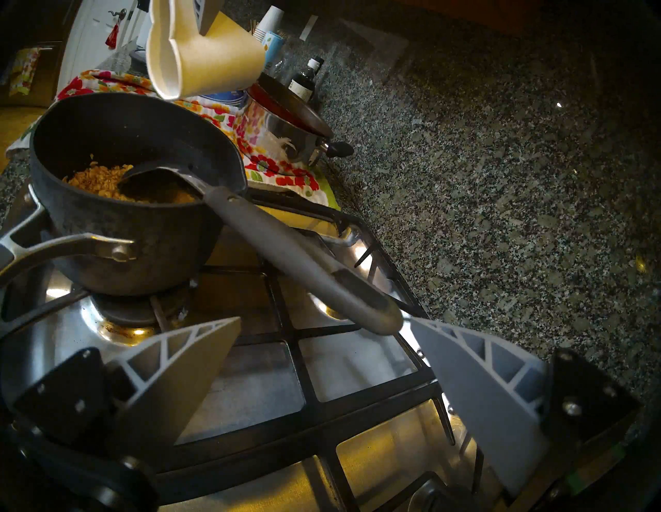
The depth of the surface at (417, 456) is 21cm.
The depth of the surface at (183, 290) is 21cm.
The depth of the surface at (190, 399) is 7cm.
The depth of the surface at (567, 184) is 28cm.
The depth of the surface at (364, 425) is 20cm.
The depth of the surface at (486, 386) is 7cm.
